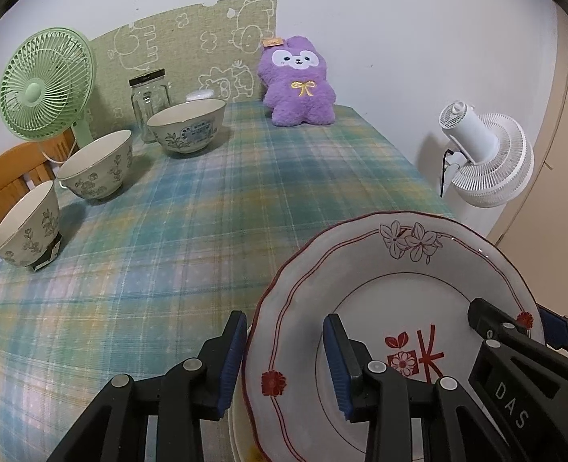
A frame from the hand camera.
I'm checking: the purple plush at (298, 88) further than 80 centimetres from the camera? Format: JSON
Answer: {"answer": false}
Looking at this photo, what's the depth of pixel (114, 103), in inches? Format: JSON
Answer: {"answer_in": 17}
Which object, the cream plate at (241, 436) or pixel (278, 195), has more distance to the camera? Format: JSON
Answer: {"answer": "pixel (278, 195)"}
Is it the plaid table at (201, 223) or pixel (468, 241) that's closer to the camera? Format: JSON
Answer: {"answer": "pixel (468, 241)"}
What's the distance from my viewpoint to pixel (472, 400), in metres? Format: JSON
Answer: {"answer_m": 0.05}
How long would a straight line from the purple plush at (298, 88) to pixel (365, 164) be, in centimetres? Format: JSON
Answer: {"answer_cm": 19}
